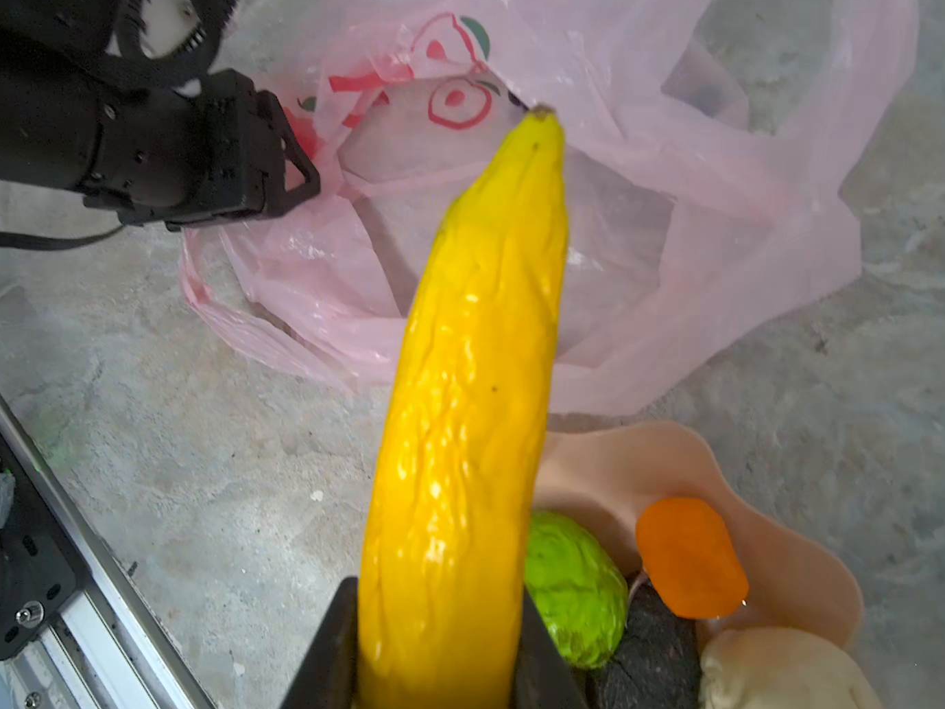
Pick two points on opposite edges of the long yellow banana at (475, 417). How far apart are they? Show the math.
Real span ≈ 2.5 cm
Edges: (389, 407), (547, 427)
Apparent span = √((547 − 389)² + (427 − 407)²) = 159 px
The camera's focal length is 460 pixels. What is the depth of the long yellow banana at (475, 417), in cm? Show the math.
Depth = focal length × real span ÷ apparent span = 460 × 2.5 ÷ 159 = 7.2 cm
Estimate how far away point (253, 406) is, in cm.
34.0
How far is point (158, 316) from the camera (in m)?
0.36
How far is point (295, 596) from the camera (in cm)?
30.9
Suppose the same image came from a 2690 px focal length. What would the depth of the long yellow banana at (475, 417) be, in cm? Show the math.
Depth = focal length × real span ÷ apparent span = 2690 × 2.5 ÷ 159 = 42.3 cm
